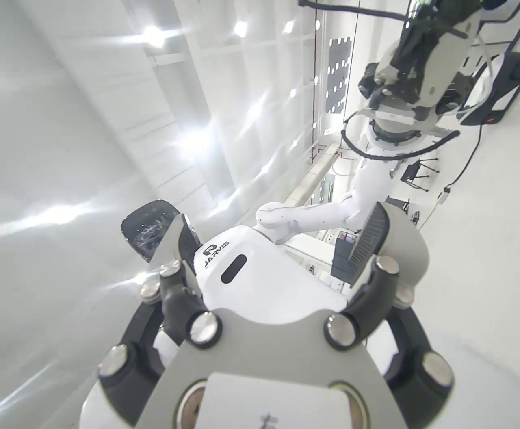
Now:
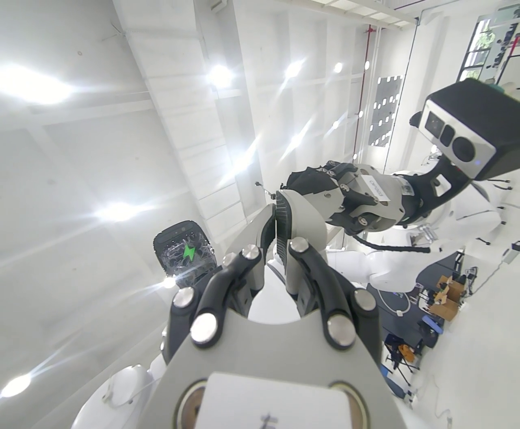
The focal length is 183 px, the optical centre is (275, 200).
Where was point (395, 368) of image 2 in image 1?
hidden
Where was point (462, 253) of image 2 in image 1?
[407, 202]
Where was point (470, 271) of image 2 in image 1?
[414, 215]
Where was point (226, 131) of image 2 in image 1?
[175, 106]
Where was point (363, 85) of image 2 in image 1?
[315, 48]
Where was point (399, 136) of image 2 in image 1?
[353, 102]
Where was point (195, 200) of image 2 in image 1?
[153, 189]
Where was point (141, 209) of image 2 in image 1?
[87, 206]
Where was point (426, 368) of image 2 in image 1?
hidden
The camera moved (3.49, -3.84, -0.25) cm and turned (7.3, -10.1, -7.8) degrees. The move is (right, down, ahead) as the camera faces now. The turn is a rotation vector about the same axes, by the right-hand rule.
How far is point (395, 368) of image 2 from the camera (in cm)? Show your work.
Same point in image 1: hidden, so can't triangulate
Depth ≈ 439.9 cm
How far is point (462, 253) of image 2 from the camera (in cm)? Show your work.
Same point in image 1: (407, 202)
Lens distortion: small
With the camera's turn undone = (407, 202) rotated by (-7.3, 10.1, 7.8) degrees = (463, 252)
Disparity in x = 463 − 462 = 1 px, too small to triangulate
Depth ≈ 403.8 cm
